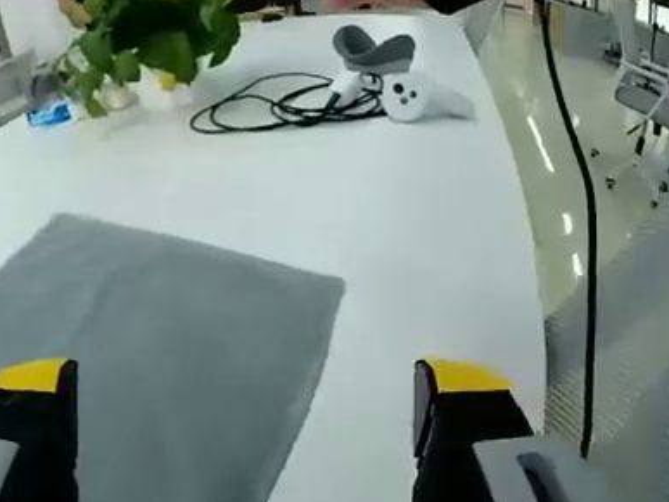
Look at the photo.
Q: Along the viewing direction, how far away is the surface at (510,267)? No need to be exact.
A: 0.28 m
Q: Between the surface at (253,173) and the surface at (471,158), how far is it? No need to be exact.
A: 0.26 m
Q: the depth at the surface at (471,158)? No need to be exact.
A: 0.41 m
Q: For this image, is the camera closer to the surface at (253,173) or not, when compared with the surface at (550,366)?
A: no
